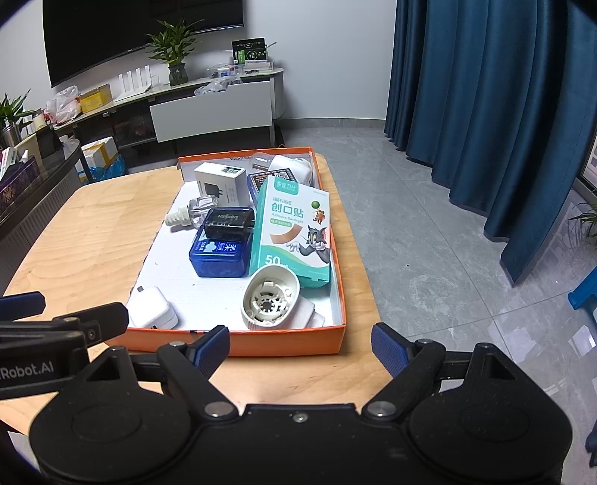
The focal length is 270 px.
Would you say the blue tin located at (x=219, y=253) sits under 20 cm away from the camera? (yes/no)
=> no
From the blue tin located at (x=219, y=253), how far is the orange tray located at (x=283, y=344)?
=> 12.6 cm
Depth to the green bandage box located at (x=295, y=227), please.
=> 27.2 cm
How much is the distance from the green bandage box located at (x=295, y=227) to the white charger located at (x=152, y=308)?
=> 16.2 cm
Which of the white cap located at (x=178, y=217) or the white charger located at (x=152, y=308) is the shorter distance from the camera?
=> the white charger
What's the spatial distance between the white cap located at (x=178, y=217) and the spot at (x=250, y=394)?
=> 25.9 cm
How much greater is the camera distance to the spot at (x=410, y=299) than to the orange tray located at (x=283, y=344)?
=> 51.9 cm
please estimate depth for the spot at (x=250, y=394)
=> 21.6 cm
